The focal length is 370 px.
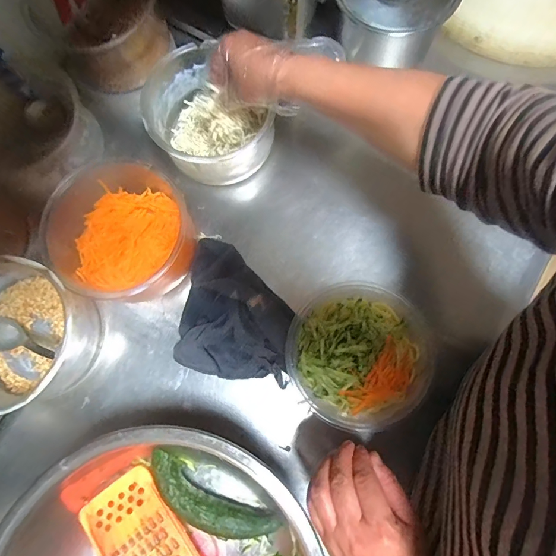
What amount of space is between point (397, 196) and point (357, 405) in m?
0.31

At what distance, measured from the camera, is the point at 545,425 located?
0.707ft

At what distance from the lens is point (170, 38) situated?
59.6 cm

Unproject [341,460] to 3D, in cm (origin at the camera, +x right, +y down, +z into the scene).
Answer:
(5.6, 16.2, 32.7)

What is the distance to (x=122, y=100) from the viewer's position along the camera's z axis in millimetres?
587

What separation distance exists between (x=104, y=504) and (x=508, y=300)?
579 millimetres

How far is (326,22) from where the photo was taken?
1.956 feet

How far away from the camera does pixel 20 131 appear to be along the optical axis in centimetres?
56.9

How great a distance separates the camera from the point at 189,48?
49.0 centimetres

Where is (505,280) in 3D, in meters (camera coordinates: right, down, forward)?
(0.310, 0.003, 0.502)

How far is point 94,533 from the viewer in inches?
16.84

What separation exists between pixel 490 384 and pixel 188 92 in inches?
21.19

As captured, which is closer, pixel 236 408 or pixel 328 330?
pixel 328 330

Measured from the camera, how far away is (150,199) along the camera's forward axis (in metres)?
0.52

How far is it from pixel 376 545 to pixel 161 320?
362 millimetres

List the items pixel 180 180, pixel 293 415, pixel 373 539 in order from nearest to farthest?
pixel 373 539, pixel 293 415, pixel 180 180

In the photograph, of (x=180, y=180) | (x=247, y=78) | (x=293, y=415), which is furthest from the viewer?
(x=180, y=180)

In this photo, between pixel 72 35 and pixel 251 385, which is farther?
pixel 72 35

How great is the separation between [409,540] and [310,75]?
422 millimetres

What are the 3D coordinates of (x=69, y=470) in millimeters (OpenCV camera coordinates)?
(-204, 189, 361)

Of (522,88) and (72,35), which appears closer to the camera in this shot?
(522,88)

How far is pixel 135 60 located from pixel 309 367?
1.749ft

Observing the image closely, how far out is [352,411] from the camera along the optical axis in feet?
1.40
